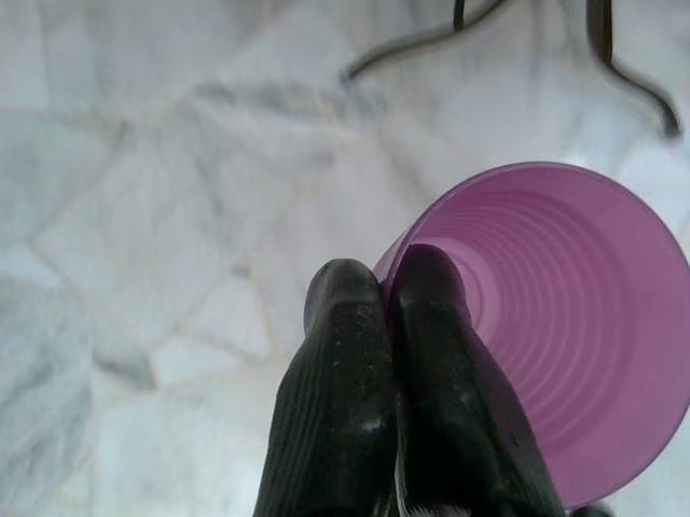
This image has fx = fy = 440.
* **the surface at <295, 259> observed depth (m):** 0.763
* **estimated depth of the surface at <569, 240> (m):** 0.118
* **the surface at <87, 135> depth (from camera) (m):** 0.847
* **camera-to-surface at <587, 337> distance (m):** 0.118
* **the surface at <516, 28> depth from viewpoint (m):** 0.907
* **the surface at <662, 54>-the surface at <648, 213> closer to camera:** surface at <648, 213>
